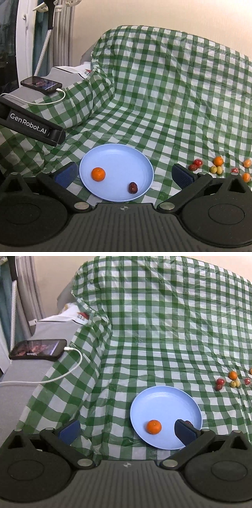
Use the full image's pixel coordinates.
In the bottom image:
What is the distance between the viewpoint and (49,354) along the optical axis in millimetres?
303

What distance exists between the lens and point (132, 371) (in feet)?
1.668

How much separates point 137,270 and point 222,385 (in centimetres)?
60.4

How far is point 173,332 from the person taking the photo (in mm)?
611

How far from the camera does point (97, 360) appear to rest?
47.1cm

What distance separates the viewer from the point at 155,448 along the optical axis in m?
0.318

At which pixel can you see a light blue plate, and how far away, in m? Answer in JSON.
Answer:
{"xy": [164, 399], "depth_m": 0.418}

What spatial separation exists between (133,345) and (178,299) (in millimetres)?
309

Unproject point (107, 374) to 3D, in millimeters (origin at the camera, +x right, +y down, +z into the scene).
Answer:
(-64, -27, 492)

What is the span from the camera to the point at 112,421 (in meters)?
0.354

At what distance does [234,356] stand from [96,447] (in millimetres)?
715

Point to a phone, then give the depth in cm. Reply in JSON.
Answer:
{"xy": [38, 349], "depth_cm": 31.2}

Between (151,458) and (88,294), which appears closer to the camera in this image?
(151,458)

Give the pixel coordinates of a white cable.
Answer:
(59, 377)

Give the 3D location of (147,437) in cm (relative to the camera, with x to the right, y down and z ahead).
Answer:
(5.4, 13.6, 33.6)

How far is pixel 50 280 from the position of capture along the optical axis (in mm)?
685

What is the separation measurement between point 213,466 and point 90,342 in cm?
45.7

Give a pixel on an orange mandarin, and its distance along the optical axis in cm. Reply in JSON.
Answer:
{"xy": [153, 426], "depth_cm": 33.5}

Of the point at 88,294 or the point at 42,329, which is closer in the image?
the point at 42,329

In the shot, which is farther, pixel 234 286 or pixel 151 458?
pixel 234 286

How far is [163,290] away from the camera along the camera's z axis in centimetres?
54.6
